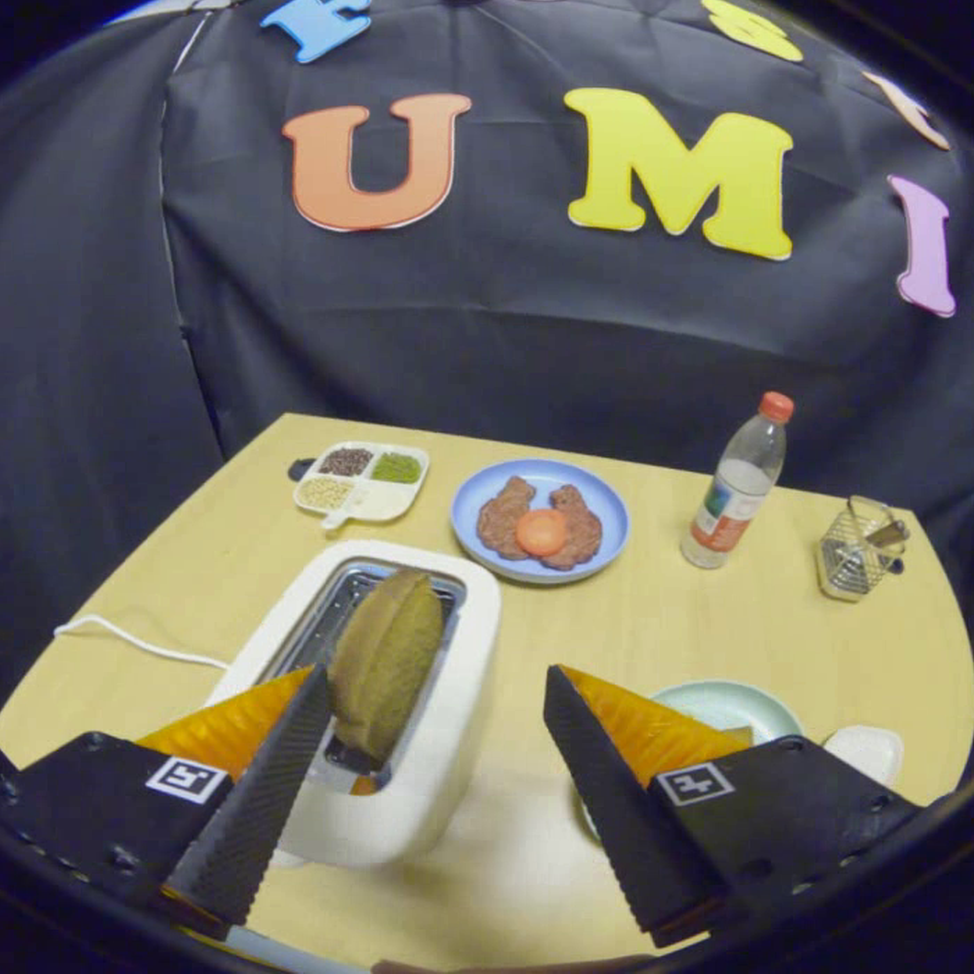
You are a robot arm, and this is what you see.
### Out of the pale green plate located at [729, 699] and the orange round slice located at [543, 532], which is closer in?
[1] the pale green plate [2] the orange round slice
[1] the pale green plate

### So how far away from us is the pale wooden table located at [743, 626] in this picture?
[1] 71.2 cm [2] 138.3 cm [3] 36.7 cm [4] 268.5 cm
[3] 36.7 cm

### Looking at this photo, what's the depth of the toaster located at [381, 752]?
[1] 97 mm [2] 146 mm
[2] 146 mm

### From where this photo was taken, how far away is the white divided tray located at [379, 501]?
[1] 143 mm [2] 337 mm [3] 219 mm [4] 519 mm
[4] 519 mm

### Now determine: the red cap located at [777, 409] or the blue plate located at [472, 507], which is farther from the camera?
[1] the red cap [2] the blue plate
[2] the blue plate

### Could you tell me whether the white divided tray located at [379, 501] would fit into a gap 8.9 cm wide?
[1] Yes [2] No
[2] No

